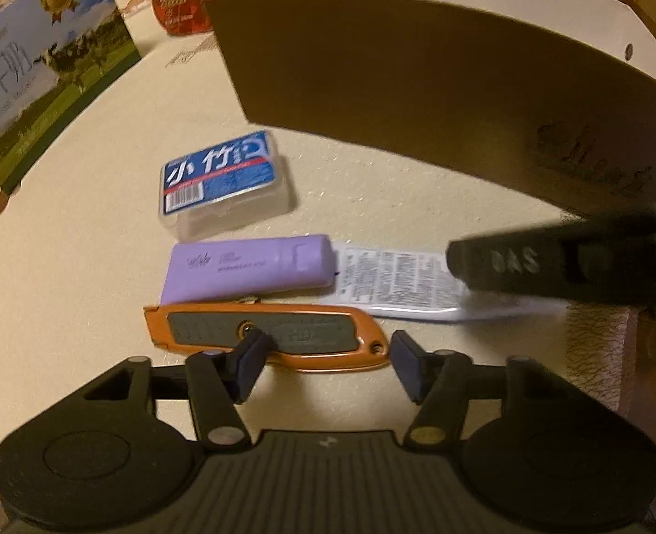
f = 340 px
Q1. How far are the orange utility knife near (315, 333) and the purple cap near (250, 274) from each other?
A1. approximately 0.047 meters

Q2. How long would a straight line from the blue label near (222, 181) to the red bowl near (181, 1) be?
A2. approximately 0.381 meters

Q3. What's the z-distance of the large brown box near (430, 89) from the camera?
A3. approximately 0.174 meters

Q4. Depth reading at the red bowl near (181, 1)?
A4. approximately 0.346 meters

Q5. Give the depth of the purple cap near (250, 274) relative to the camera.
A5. approximately 0.182 meters

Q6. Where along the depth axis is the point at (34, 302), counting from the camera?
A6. approximately 0.217 meters

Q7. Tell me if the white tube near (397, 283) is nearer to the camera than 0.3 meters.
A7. yes

